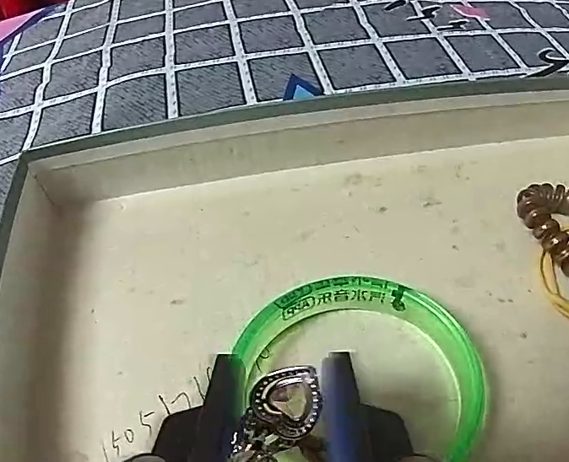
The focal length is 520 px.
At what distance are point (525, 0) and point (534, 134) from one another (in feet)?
0.556

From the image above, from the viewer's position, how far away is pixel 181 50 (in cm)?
28.8

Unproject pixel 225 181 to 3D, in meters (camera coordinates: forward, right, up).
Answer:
(0.215, -0.024, 0.021)

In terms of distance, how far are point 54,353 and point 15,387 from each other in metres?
0.022

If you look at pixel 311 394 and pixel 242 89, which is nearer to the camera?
pixel 311 394

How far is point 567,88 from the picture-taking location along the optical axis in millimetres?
206

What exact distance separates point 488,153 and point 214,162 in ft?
0.395

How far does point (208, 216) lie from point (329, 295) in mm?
64

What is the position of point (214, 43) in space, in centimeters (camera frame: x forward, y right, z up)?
(29.0, -4.1, 11.0)

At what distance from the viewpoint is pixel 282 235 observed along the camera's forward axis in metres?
0.197

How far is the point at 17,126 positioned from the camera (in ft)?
0.845

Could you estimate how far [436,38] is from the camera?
0.287 m

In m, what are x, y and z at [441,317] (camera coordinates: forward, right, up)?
(0.158, 0.050, -0.027)

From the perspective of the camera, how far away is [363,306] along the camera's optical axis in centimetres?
17.1

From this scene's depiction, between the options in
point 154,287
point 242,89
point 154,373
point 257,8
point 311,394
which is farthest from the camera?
point 257,8

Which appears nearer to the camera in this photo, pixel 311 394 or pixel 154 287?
pixel 311 394

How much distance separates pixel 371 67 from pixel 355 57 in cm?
1.1

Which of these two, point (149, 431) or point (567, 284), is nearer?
point (149, 431)

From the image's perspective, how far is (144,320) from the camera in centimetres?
17.6

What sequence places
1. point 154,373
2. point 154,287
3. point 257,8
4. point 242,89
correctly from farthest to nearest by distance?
point 257,8 → point 242,89 → point 154,287 → point 154,373

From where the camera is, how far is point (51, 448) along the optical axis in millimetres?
147

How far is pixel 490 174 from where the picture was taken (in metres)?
0.211

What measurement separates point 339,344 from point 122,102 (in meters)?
0.174
